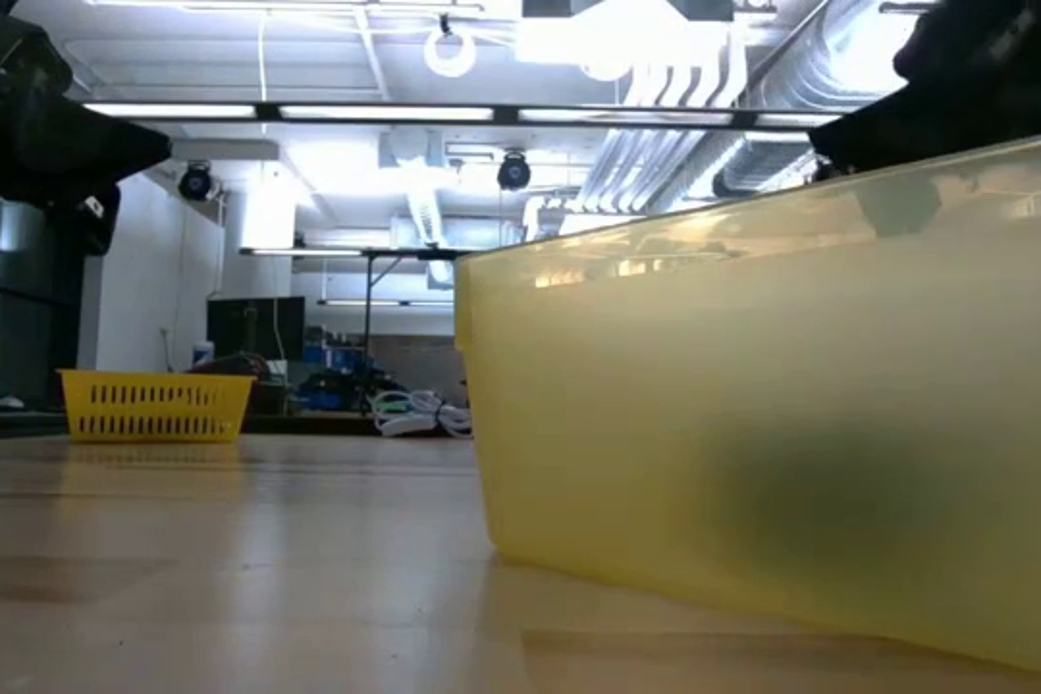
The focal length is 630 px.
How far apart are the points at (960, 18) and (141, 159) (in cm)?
52.3
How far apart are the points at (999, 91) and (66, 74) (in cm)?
59.4
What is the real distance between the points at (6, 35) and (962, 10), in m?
0.594
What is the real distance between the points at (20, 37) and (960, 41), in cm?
58.7
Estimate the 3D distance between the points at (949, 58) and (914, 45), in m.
0.028
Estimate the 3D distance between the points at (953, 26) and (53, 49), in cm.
58.2
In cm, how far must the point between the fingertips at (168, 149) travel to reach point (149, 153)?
1.3
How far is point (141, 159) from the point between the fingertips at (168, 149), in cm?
1.7
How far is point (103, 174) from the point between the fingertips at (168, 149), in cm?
4.2
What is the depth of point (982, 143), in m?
0.390
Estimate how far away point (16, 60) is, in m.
0.390
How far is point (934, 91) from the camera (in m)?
0.383
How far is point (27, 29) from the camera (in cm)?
38.7
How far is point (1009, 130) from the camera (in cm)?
37.0
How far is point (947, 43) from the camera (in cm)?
40.8
